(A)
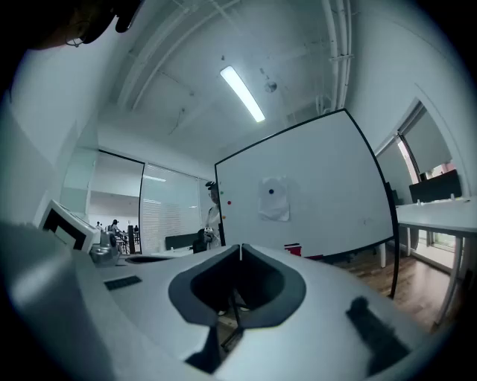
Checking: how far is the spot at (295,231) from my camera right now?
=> About 62.1 cm.
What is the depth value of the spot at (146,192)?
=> Close to 171.4 cm.
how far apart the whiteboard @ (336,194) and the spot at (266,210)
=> Around 43.9 cm, point to point.
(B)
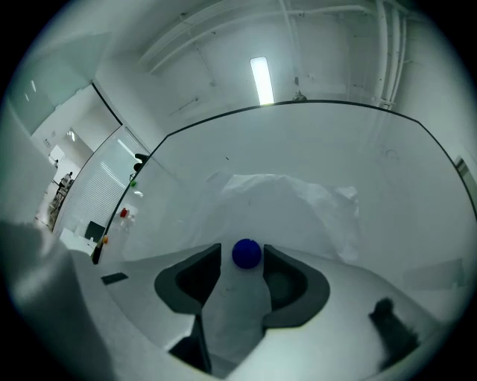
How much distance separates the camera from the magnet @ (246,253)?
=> Looks like 10.3 cm.
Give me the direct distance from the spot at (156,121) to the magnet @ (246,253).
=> Roughly 273.3 cm.
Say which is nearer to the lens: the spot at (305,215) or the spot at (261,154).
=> It's the spot at (305,215).
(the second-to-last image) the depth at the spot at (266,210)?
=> Close to 74.1 cm.
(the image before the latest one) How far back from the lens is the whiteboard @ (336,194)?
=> About 52.4 cm.
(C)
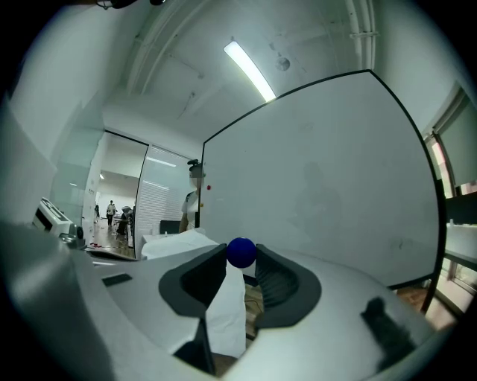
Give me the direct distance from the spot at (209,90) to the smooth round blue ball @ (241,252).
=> About 299.1 cm.
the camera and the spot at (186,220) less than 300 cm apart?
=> Yes.
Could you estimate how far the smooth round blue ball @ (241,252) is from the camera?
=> 10.3 cm, roughly.
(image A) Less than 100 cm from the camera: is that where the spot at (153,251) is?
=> No.
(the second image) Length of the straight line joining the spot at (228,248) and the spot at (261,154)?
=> Looks like 15.0 cm.
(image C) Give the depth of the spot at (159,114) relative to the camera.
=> Close to 197.3 cm.
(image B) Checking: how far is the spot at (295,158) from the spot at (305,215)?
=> 9.0 cm or so.
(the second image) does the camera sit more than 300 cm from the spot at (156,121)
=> No.
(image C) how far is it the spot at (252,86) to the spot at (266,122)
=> roughly 235.2 cm
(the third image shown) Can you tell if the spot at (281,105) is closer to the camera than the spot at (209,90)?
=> Yes.
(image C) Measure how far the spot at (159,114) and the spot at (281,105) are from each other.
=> Close to 287.9 cm.
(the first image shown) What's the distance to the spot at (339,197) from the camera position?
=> I'd say 51.2 cm.
